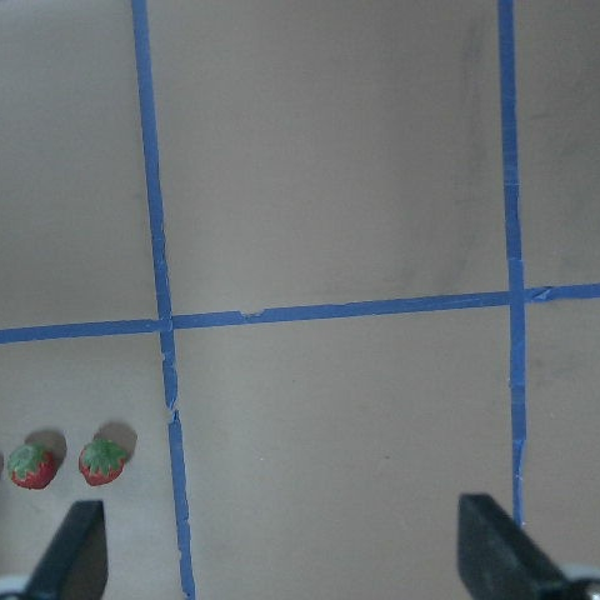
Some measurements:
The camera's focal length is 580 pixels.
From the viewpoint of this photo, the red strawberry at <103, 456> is 40.1 cm away.
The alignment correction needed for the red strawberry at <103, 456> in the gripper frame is 10.5 cm to the left and 7.4 cm down.
